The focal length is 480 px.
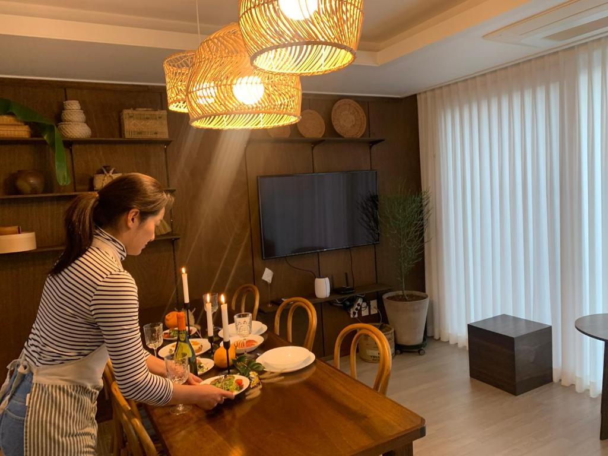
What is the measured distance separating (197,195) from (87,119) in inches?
37.9

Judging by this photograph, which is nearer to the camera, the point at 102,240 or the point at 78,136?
the point at 102,240

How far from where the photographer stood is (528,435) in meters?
2.92

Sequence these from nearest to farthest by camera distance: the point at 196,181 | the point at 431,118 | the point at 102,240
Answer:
the point at 102,240 < the point at 196,181 < the point at 431,118

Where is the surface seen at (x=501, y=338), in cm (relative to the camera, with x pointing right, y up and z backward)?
(142, -79, -345)

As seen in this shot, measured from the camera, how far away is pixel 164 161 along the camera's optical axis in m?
3.74

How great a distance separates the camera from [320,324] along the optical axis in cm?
441

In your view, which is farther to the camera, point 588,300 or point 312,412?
point 588,300

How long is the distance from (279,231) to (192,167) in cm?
89

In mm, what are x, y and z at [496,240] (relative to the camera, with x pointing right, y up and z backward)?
(1634, -104, -4070)

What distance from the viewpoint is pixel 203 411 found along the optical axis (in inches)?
67.4

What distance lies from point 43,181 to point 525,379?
144 inches

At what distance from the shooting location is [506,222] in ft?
13.0

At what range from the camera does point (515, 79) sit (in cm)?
376

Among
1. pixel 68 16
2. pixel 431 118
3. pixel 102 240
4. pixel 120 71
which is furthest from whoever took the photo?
pixel 431 118

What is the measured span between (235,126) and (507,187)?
103 inches

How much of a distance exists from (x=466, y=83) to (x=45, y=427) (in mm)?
3982

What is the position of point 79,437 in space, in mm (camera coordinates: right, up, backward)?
(-723, -675, -1538)

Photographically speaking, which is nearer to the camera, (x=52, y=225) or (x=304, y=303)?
(x=304, y=303)

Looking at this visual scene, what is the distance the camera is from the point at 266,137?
13.2ft

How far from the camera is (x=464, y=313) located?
4.48 metres

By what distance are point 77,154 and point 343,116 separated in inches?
88.7

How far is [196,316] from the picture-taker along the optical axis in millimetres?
3434
